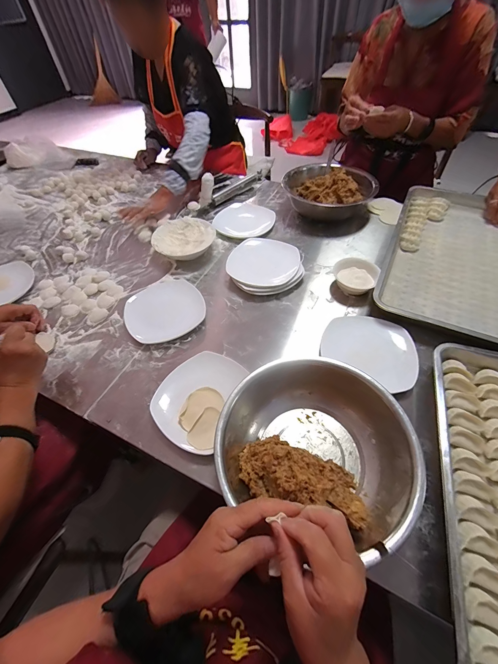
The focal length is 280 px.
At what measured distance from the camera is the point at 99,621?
0.257 m

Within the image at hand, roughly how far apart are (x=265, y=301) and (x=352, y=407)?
1.027 feet

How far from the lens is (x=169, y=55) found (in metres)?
0.894

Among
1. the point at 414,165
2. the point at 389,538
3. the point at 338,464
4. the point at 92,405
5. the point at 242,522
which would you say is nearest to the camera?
the point at 242,522

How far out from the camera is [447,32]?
29.77 inches

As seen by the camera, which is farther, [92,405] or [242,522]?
[92,405]

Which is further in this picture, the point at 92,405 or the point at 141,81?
the point at 141,81

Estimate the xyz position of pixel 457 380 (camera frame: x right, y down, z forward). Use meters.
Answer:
(0.374, 0.087, 0.504)

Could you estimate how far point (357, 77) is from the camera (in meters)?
0.933

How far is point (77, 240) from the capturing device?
86.4 cm

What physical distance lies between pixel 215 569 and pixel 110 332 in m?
0.526

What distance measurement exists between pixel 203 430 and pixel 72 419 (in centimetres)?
31.7

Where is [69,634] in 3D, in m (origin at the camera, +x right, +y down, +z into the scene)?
(-0.163, 0.274, 0.255)

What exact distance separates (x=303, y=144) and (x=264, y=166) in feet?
4.810

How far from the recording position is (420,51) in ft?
2.612

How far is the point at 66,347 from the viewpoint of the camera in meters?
0.616

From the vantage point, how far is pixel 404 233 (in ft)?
2.522

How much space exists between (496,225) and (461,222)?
0.087 meters

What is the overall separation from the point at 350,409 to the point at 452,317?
332 millimetres

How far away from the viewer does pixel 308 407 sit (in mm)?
510

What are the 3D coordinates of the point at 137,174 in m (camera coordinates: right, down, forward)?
(-0.436, -0.617, 1.097)

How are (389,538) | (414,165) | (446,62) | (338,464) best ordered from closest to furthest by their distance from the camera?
1. (389,538)
2. (338,464)
3. (446,62)
4. (414,165)

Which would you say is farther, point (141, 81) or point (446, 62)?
point (141, 81)
